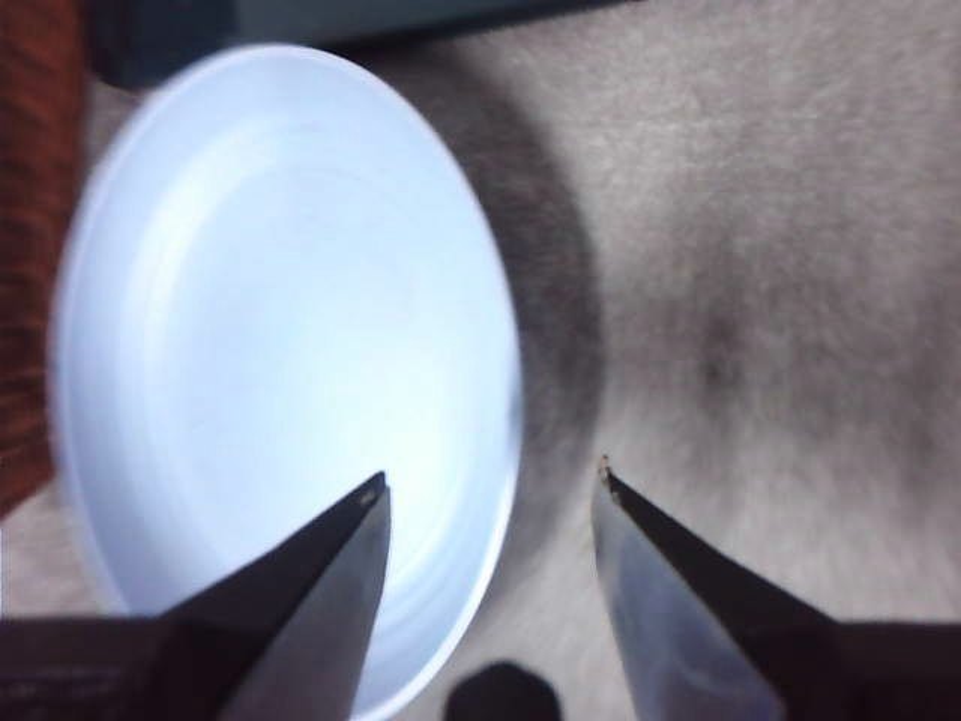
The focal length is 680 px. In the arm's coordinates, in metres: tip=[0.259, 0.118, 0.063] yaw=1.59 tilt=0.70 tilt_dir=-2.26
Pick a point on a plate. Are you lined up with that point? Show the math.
Plate: pixel (286, 314)
Going straight down, the gripper lands at: (609, 490)
Gap right in the image ≈ -0.109 m
Gap up in the image ≈ 0.049 m
Image right, in the arm's axes = (cos(yaw), sin(yaw)) = (cos(1.59), sin(1.59)) = (-0.019, 1.000)
Image up, in the arm's axes = (-sin(yaw), cos(yaw)) = (-1.000, -0.019)
Move = gap right × image right + gap up × image up = -0.109 × (-0.019, 1.000) + 0.049 × (-1.000, -0.019) = (-0.047, -0.110) m
New position = tip + move = (0.259, 0.118) + (-0.047, -0.110) = (0.212, 0.008) m
Distance to move = √((-0.047)² + (-0.110)²) = 0.120 m
Lined up (within 0.02 m)? 0.120 ≥ 0.02, so no
